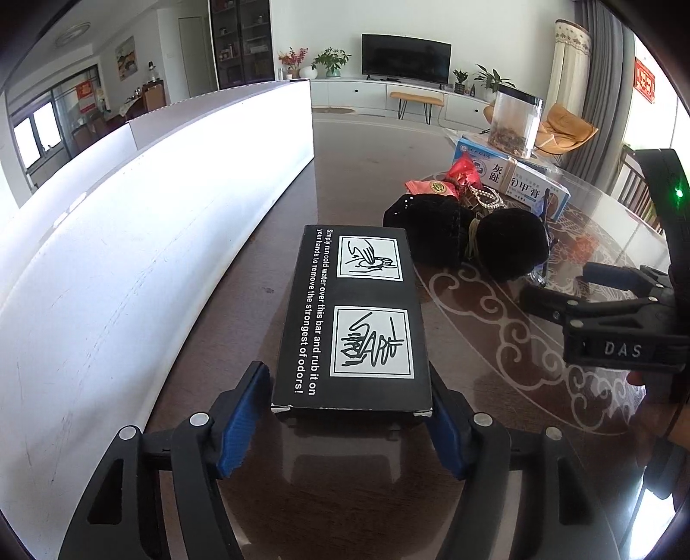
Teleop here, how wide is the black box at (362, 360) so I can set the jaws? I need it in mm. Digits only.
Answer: 56
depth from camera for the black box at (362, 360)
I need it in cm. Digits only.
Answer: 9.4
